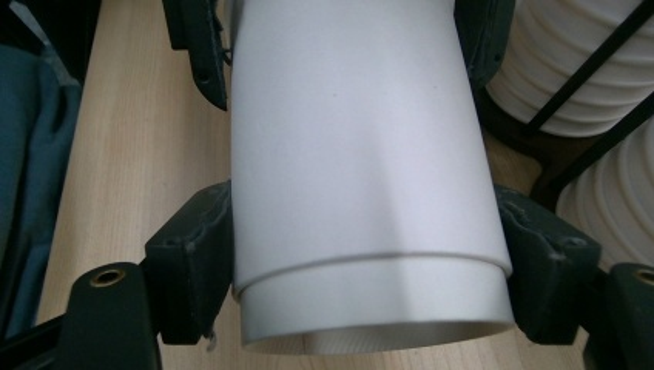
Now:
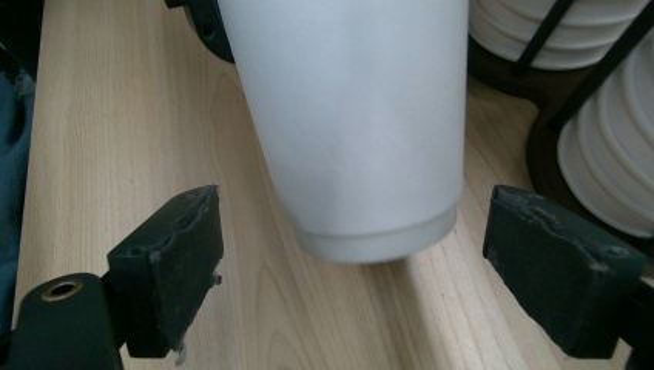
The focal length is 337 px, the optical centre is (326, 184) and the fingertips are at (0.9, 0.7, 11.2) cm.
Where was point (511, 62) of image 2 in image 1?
[522, 124]
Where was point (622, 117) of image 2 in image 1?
[615, 191]
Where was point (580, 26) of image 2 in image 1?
[587, 104]
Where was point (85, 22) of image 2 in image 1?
[137, 30]
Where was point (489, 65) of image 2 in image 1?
[503, 124]
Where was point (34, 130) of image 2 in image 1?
[79, 125]
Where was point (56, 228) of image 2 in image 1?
[90, 219]
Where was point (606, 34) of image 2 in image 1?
[609, 113]
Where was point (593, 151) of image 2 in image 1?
[586, 215]
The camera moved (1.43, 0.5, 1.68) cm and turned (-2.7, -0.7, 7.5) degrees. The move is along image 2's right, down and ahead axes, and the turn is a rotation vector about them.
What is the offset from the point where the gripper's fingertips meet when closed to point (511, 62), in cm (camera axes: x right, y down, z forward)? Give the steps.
In image 1: (522, 124)
Lens distortion: small
Without the rotation = (522, 124) rotated by (2.7, 0.7, -7.5) degrees = (519, 81)
Disparity in y = 81 - 62 = 19 px
Pixels from centre = 81 - 184 = -103 px
Depth = (focal length × move down - pixels from centre × move ahead) / disparity = (337 × 0.5 - (-103) × 1.68) / 19 = (168.5 - (-173.04)) / 19 = 341.54 / 19 = 18.0 cm
Right of the camera = (x - centre x) × depth / focal length = (511 - 326) × 18.0 / 337 = 9.9 cm
Down from the camera = (y - centre y) × depth / focal length = (62 - 184) × 18.0 / 337 = -6.5 cm
Offset = (right, down, depth) - fingertips = (9.9, -6.5, 18.0) - (0.9, 0.7, 11.2) = (9.0, -7.2, 6.8) cm
Between the fingers? no
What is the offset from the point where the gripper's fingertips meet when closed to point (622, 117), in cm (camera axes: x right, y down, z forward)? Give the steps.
In image 1: (615, 191)
Lens distortion: small
Without the rotation = (615, 191) rotated by (2.7, 0.7, -7.5) degrees = (620, 137)
Disparity in y = 137 - 117 = 20 px
Pixels from centre = 137 - 184 = -47 px
Depth = (focal length × move down - pixels from centre × move ahead) / disparity = (337 × 0.5 - (-47) × 1.68) / 20 = (168.5 - (-78.96)) / 20 = 247.46 / 20 = 12.4 cm
Right of the camera = (x - centre x) × depth / focal length = (622 - 326) × 12.4 / 337 = 10.9 cm
Down from the camera = (y - centre y) × depth / focal length = (117 - 184) × 12.4 / 337 = -2.5 cm
Offset = (right, down, depth) - fingertips = (10.9, -2.5, 12.4) - (0.9, 0.7, 11.2) = (10.0, -3.2, 1.2) cm
Between the fingers? no
